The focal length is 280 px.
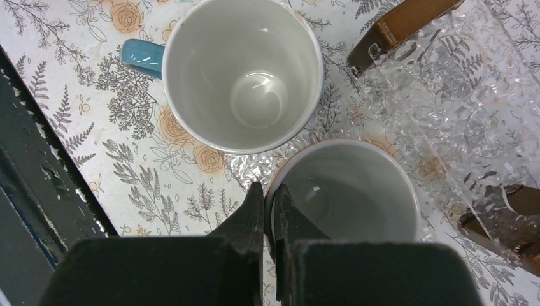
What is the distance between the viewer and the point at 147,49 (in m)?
0.156

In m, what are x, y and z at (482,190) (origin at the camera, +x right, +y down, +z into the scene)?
(0.137, 0.022, 0.178)

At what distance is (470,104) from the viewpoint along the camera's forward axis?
0.174m

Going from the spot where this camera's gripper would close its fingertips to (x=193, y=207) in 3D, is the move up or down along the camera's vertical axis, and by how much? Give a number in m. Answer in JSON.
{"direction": "down", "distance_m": 0.029}

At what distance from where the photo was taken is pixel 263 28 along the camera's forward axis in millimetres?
156

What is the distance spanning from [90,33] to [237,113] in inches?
6.13

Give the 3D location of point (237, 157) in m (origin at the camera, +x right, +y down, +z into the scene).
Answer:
(-0.032, 0.001, 0.251)

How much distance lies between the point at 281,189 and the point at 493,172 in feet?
0.478

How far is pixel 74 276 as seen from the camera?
0.031 meters

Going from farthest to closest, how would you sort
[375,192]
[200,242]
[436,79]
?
[436,79] → [375,192] → [200,242]

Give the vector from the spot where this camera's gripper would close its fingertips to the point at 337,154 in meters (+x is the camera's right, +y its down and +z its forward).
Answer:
(0.037, -0.019, 0.003)

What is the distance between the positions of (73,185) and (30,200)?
46 millimetres

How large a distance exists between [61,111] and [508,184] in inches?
16.14

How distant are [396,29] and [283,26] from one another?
0.226 feet

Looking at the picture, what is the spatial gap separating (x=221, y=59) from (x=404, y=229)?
14.7 cm

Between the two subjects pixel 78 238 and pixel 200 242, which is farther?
pixel 78 238

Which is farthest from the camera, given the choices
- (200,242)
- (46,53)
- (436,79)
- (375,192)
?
(46,53)

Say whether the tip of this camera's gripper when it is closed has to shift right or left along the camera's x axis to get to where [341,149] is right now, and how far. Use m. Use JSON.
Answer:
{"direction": "right", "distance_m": 0.037}

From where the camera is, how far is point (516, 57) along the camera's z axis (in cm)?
23.3

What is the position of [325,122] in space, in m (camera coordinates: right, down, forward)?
(0.046, -0.030, 0.245)

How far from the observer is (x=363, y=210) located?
0.169 meters

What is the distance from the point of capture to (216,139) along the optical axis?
0.471ft

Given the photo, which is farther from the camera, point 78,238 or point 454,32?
point 78,238

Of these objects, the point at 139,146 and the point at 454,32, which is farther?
the point at 139,146

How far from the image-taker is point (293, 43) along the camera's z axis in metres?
0.152

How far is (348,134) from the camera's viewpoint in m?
0.245

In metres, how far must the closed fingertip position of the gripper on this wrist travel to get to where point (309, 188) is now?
0.044
